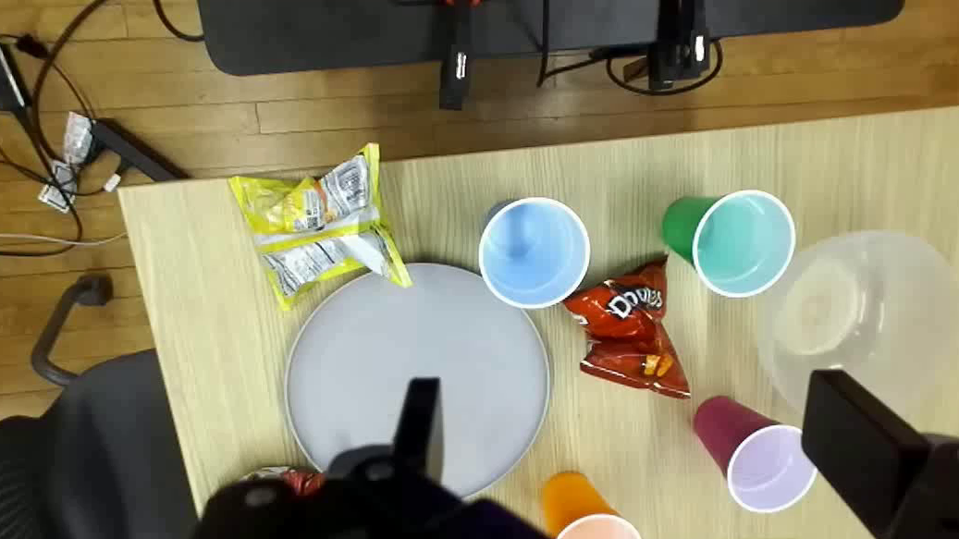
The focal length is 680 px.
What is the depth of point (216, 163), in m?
1.338
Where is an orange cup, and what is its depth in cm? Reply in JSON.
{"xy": [575, 505], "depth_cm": 68.1}
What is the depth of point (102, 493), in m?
0.923
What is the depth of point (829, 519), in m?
0.817
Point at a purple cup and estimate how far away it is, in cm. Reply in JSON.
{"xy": [752, 445], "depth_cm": 69.2}
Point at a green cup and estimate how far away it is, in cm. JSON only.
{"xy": [731, 232], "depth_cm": 64.6}
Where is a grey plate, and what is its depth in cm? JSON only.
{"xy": [386, 334], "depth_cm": 67.5}
